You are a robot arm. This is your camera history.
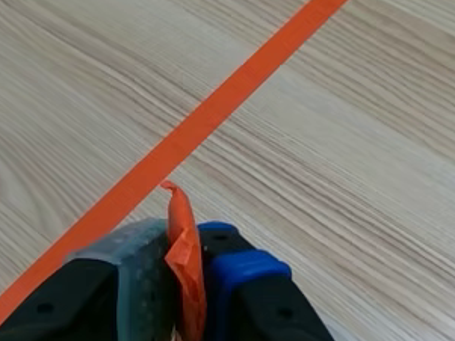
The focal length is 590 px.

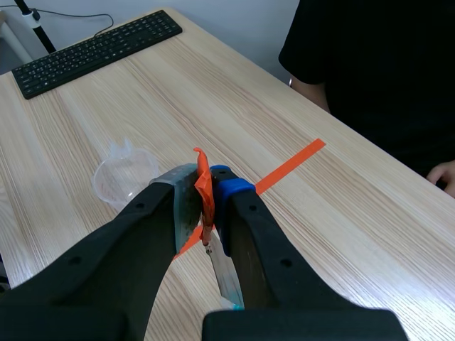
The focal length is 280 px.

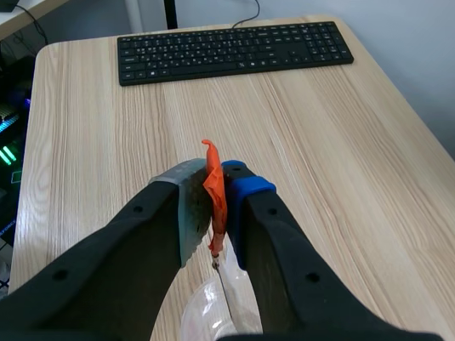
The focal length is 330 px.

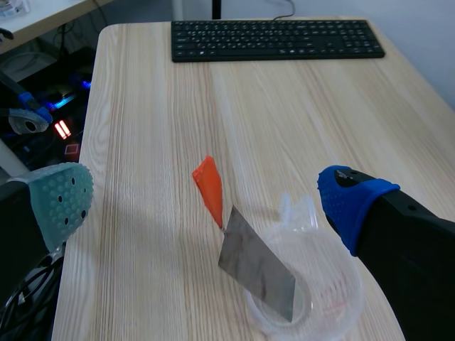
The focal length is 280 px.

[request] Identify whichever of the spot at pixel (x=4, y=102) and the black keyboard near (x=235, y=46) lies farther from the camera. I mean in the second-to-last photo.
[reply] the spot at pixel (x=4, y=102)
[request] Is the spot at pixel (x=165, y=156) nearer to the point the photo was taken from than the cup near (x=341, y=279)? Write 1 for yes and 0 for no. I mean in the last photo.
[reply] 0
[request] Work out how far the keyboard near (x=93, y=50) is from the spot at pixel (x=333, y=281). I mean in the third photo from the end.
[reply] 0.752 m
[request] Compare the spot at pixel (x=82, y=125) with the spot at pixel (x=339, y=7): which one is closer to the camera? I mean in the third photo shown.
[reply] the spot at pixel (x=82, y=125)
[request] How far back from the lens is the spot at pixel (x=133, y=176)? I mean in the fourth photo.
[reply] 0.363 m
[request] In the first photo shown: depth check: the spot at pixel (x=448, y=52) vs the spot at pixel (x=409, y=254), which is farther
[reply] the spot at pixel (x=448, y=52)
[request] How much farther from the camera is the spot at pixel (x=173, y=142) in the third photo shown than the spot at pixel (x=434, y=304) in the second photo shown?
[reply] 0.136 m
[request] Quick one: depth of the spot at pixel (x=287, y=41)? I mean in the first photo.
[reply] 0.386 m
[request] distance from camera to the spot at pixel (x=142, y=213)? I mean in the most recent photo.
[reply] 0.334 m
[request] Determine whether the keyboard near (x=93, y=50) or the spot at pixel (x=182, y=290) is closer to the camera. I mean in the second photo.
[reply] the spot at pixel (x=182, y=290)
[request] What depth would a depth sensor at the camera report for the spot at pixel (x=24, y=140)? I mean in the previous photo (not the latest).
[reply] 0.854 m
